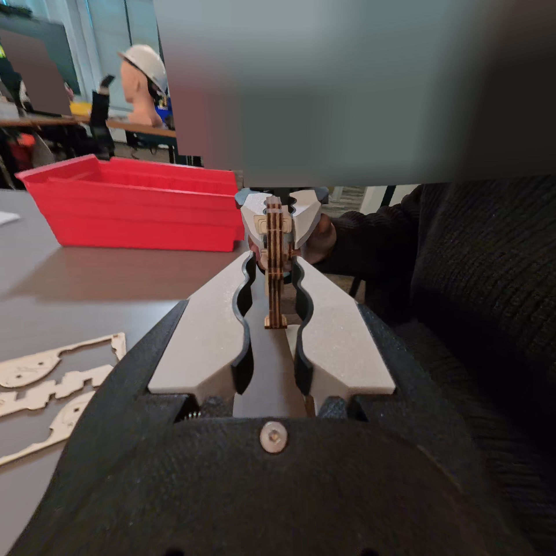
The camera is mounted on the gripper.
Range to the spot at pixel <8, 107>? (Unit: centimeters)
200.1 centimeters
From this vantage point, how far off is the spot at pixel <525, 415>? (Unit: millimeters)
134 millimeters
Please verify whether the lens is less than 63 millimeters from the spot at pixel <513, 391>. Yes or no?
no
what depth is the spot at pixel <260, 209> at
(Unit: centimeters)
18.7 centimeters
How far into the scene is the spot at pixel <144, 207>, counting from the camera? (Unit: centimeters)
34.4 centimeters
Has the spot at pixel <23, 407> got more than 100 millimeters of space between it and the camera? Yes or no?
yes
